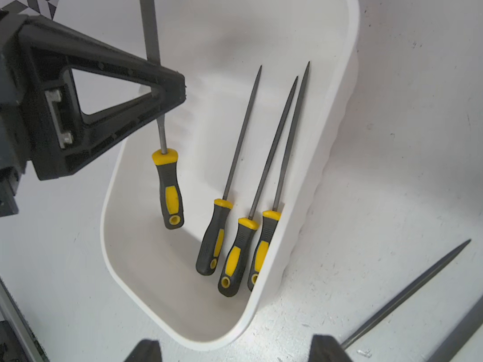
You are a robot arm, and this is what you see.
Lateral shift needed to align the end effector with the handle seen at (165, 161)? A rough figure will do.
3 cm to the left
How far should I advance the hand so its fingertips are level with the handle seen at (165, 161)? A rough figure will do.
13 cm
